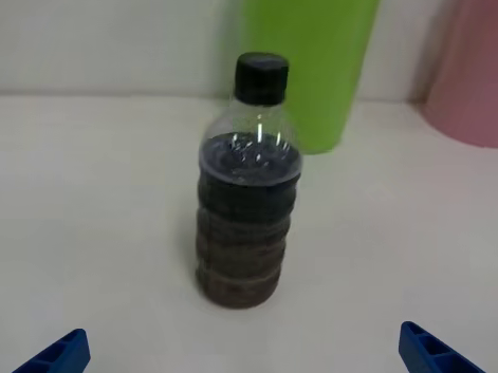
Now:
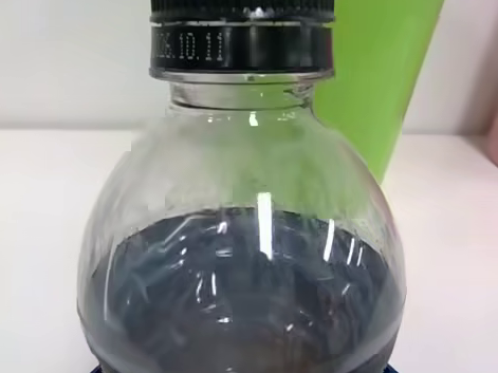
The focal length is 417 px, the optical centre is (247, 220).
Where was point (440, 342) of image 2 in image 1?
[365, 215]
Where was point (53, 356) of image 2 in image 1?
[149, 215]
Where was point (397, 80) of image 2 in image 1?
[345, 62]
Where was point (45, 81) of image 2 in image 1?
[109, 61]
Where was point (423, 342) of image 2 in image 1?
[355, 215]
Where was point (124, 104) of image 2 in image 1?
[163, 77]
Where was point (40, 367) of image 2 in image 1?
[144, 219]
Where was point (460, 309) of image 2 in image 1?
[381, 201]
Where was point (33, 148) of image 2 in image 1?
[102, 108]
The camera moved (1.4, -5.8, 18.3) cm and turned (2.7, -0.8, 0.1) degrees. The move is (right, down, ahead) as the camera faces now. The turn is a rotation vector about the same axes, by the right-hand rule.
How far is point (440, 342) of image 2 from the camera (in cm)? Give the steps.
In image 1: (365, 215)
Lens distortion: small
With the camera's turn undone = (365, 215) rotated by (-2.7, 0.8, -0.1) degrees = (371, 234)
Disparity in y = 234 - 342 = -108 px
Pixels from centre = 234 - 220 = 14 px
Depth = (focal length * move down - pixels from centre * move ahead) / disparity = (417 * (-5.8) - 14 * 18.3) / (-108) = (-2418.6 - 256.2) / (-108) = -2674.8 / (-108) = 24.8 cm
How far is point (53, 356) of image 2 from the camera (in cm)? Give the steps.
In image 1: (149, 215)
Lens distortion: small
With the camera's turn undone = (149, 215) rotated by (-2.7, 0.8, -0.1) degrees = (155, 235)
Disparity in y = 235 - 356 = -121 px
Pixels from centre = 235 - 220 = 15 px
Depth = (focal length * move down - pixels from centre * move ahead) / disparity = (417 * (-5.8) - 15 * 18.3) / (-121) = (-2418.6 - 274.5) / (-121) = -2693.1 / (-121) = 22.3 cm
